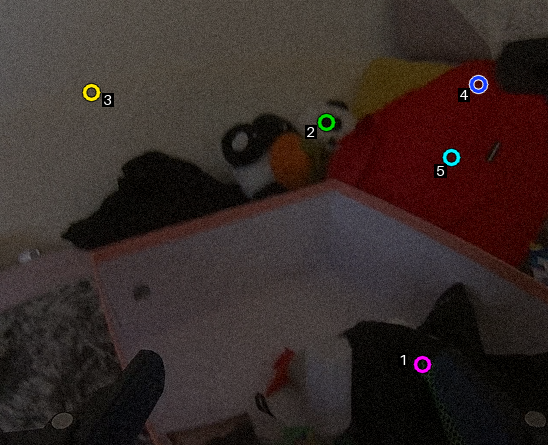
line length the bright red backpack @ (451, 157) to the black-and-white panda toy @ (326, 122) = 29 centimetres
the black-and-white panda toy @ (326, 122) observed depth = 60 centimetres
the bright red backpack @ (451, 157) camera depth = 37 centimetres
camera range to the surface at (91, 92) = 51 centimetres
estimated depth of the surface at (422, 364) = 18 centimetres
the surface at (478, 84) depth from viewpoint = 39 centimetres
